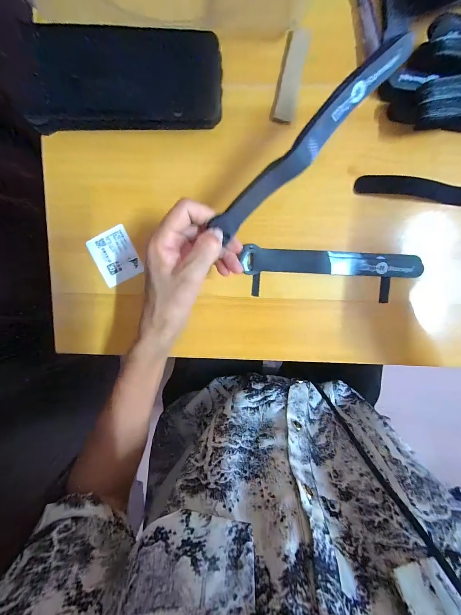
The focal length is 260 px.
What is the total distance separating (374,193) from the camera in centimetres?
29.0

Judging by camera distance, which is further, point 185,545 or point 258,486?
point 258,486

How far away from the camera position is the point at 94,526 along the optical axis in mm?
217

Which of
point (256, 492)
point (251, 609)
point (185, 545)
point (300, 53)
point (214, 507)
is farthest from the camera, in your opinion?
point (300, 53)

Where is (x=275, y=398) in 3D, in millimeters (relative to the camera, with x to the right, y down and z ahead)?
(54, 111, 319)

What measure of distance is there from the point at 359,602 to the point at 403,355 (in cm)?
22.6

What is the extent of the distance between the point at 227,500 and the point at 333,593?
0.079 metres

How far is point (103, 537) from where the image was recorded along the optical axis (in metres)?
0.214

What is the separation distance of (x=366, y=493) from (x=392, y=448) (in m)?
0.058

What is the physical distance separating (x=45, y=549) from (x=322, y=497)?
0.213 meters

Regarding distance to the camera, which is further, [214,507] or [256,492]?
[256,492]

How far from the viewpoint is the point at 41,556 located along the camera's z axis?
0.599 ft

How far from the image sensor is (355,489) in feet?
0.754

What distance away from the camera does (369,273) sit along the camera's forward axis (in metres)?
0.298

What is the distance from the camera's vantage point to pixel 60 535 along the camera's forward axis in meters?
0.202

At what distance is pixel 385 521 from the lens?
0.655 ft

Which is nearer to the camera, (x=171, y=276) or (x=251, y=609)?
(x=251, y=609)

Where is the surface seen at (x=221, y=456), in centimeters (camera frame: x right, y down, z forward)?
(-0.8, 13.1, 23.2)

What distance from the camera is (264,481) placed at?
8.64 inches

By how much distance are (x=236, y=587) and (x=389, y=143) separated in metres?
0.399

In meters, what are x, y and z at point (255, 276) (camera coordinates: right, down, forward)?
(0.029, -0.036, 0.304)

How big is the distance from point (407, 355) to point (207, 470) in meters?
0.251

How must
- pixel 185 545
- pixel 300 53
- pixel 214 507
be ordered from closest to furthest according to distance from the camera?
pixel 185 545 → pixel 214 507 → pixel 300 53
